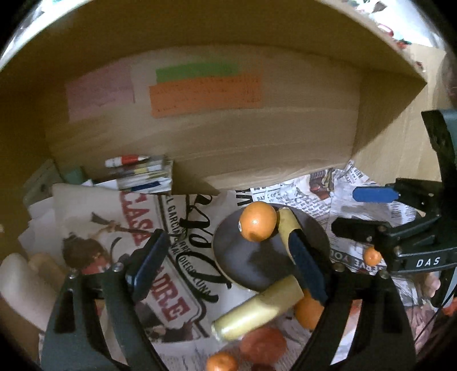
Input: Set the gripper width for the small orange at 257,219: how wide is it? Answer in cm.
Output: 5.7 cm
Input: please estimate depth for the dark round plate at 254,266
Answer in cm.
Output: 24.4 cm
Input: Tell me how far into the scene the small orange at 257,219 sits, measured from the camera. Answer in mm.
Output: 259 mm
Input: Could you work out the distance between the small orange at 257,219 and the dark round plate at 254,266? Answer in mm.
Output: 72 mm
